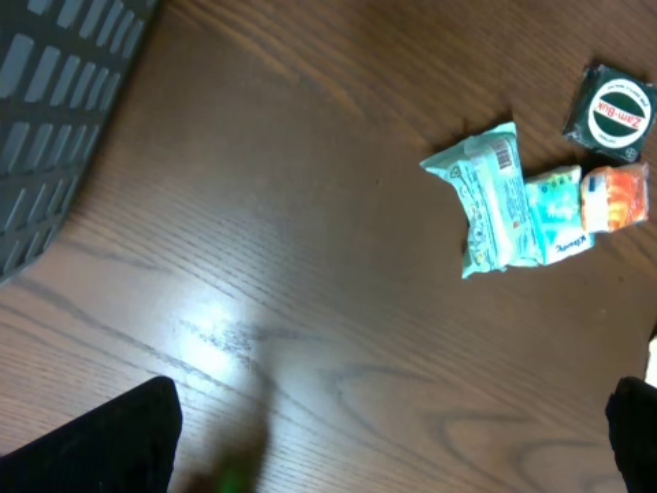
What is the depth gap between the gripper fingertips and the teal packet at 477,165, along the approach direction only? Report lengths in cm. Digits only.
Answer:
26.7
Which way should I jog the tool to line it up with the grey slotted basket at 41,52, left or right?
Answer:
left
Along the approach vector, what's the offset from the TCP to the grey slotted basket at 41,52? Report lengths in cm. Digits only.
Answer:
14.7
Relative to my fingertips, how far to the side is the teal packet at 477,165? Report lengths in cm.
Answer:
6.7 to the right
